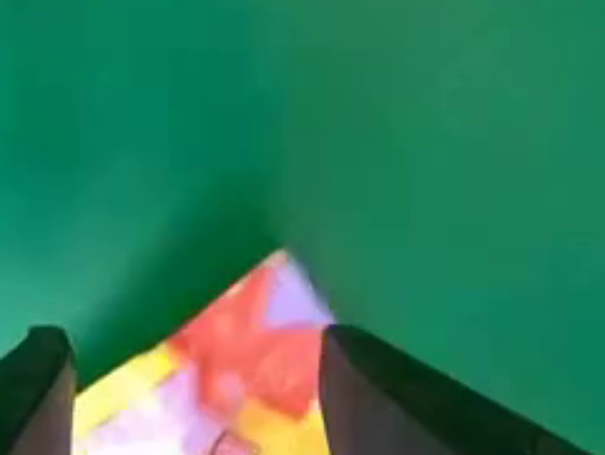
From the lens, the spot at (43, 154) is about 12 centimetres away.
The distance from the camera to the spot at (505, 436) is 8 centimetres.
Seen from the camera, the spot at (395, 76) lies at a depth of 13 centimetres.
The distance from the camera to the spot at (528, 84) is 14 centimetres.
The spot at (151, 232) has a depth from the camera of 13 centimetres.
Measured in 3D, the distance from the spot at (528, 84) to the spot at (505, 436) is 8 centimetres.
